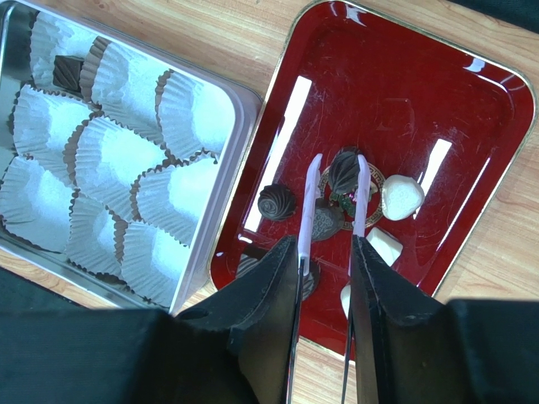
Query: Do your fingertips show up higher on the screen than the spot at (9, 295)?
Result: yes
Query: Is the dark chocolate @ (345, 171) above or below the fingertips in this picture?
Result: above
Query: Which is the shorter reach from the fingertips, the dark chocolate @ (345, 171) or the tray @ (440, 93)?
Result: the dark chocolate
